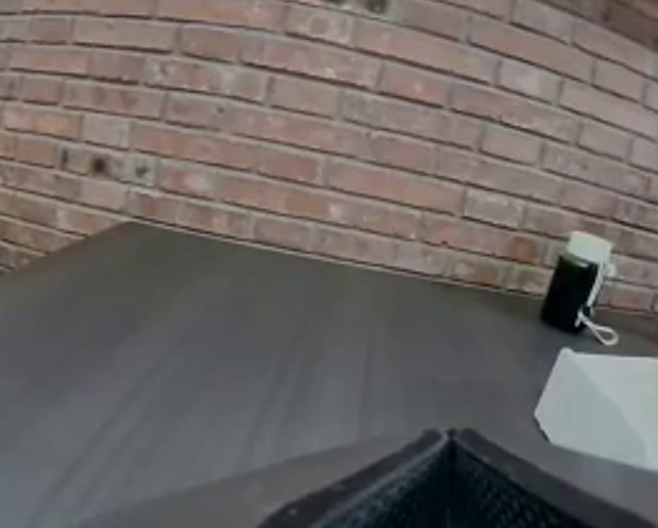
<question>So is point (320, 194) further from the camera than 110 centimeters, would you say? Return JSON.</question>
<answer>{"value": false}</answer>
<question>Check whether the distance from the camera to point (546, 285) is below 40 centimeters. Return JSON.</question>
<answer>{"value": false}</answer>
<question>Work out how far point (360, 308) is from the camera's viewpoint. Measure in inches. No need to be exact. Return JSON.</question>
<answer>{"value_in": 21}</answer>
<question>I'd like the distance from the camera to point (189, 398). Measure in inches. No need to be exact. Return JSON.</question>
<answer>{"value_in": 13}</answer>
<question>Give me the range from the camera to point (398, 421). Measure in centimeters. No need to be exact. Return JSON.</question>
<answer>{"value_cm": 33}</answer>
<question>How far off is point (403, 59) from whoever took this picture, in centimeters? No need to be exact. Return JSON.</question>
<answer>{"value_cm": 57}</answer>
